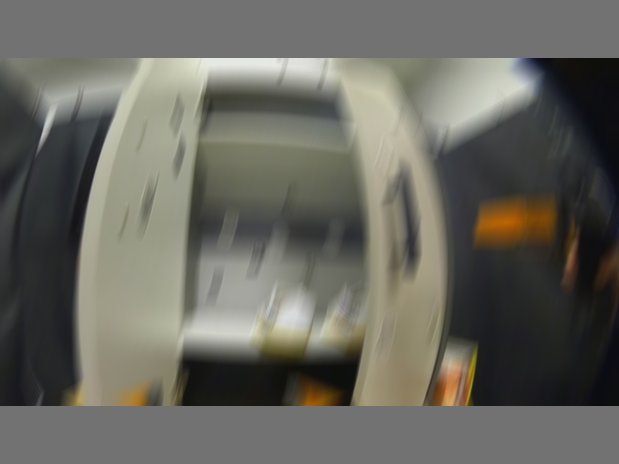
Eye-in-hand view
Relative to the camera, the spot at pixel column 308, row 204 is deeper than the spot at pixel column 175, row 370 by 460 millimeters.
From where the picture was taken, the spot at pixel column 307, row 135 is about 544 millimeters away.
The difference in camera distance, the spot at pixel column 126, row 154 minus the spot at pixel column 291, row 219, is -576 millimeters.
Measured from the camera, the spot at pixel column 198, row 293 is 637 millimeters away.
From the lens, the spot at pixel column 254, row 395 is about 487 millimeters away.
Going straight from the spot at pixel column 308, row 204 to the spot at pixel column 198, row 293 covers 426 millimeters.
